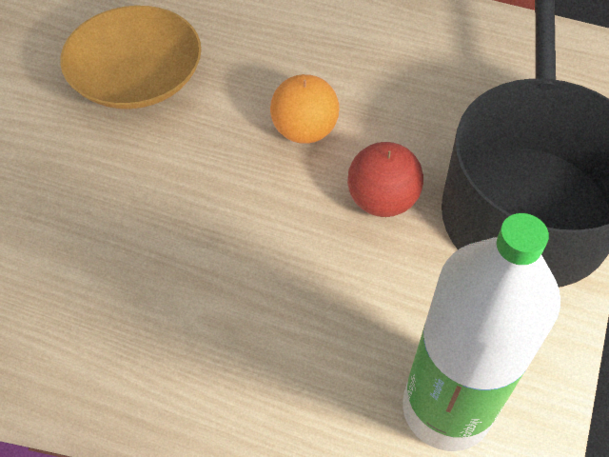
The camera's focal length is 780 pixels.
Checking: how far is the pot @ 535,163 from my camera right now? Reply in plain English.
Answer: Around 91.9cm.
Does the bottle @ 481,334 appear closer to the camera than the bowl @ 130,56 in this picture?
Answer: yes
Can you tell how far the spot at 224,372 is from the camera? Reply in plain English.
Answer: Close to 77.6cm.
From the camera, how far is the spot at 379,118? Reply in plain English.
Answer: That's 96.2cm.
